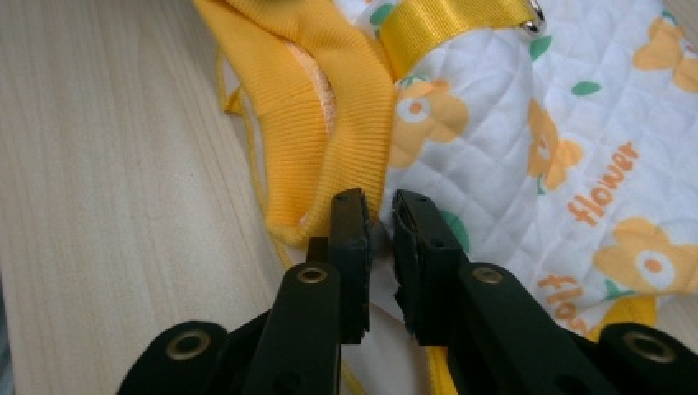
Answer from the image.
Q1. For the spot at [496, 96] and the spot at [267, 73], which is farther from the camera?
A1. the spot at [267, 73]

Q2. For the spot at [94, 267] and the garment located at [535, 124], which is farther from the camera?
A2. the spot at [94, 267]

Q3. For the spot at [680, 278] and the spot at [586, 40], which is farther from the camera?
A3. the spot at [586, 40]

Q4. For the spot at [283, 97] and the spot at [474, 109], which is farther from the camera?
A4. the spot at [283, 97]

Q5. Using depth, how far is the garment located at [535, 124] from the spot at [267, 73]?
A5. ~0.089 metres

